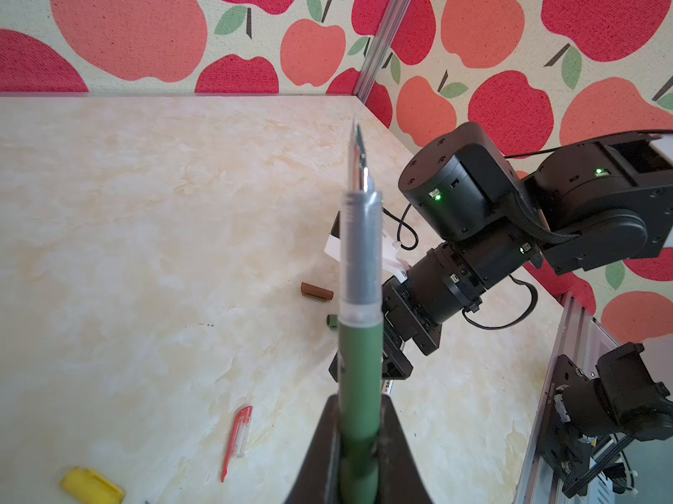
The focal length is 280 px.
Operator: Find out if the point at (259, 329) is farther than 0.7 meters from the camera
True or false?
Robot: false
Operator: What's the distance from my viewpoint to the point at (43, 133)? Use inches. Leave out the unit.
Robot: 14.0
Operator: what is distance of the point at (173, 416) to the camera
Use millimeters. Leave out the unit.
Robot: 250
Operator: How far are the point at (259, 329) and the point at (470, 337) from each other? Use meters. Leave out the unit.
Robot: 0.316
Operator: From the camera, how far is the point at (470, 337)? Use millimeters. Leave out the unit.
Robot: 428
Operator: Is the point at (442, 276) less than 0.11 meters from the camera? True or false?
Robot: false
